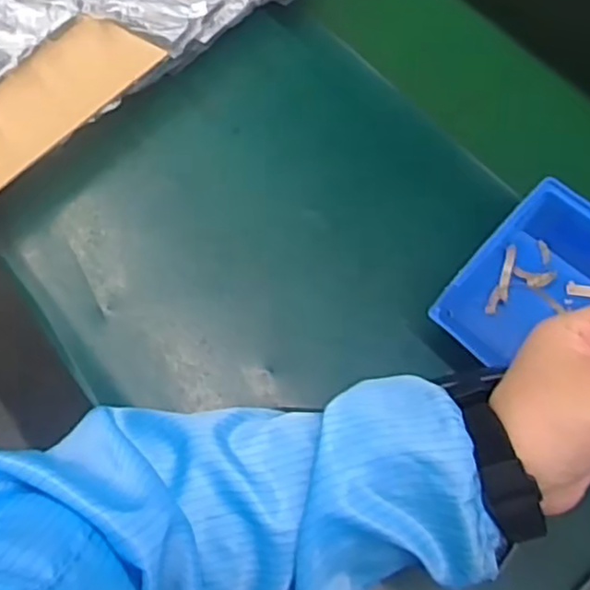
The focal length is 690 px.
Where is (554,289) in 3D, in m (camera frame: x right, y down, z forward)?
(0.189, -0.006, 0.527)

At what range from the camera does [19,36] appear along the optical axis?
0.521 metres

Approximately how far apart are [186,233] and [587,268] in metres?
0.304

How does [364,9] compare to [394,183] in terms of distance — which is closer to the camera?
[394,183]

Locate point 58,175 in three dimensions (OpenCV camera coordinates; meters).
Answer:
(-0.191, -0.096, 0.538)

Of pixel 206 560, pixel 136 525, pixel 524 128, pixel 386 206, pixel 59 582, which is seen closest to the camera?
pixel 59 582

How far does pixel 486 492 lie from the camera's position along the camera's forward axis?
14.28 inches

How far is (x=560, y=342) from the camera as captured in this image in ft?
1.247

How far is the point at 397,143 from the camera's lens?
0.573 m

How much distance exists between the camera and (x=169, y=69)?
557 mm

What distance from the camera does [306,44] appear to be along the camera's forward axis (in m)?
0.617

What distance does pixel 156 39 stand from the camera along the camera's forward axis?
1.793 ft

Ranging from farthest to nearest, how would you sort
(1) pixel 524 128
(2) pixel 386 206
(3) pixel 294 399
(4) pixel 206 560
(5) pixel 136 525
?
1. (1) pixel 524 128
2. (2) pixel 386 206
3. (3) pixel 294 399
4. (4) pixel 206 560
5. (5) pixel 136 525

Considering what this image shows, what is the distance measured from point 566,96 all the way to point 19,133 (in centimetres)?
46.3

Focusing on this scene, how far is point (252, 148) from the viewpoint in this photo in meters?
0.576

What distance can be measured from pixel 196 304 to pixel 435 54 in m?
0.335

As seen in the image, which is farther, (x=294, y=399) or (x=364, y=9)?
(x=364, y=9)

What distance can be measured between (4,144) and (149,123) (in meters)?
0.126

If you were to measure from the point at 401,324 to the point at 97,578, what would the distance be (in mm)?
276

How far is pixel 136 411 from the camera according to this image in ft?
1.417

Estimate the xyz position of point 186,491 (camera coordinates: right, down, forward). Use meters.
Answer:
(-0.059, 0.104, 0.378)

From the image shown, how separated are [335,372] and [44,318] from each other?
0.212 meters

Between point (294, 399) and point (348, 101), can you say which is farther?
point (348, 101)
